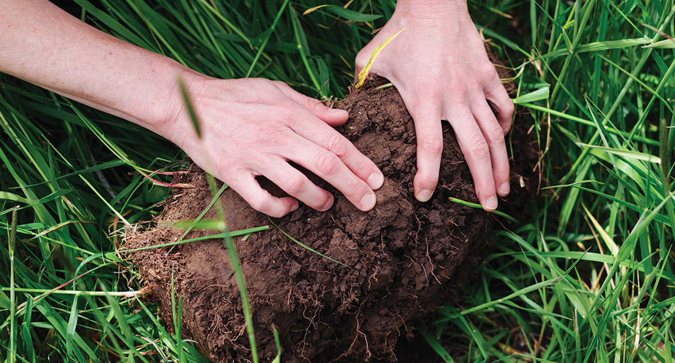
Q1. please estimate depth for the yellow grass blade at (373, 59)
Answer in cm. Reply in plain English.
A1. From the lens, the yellow grass blade at (373, 59) is about 37.6 cm away.

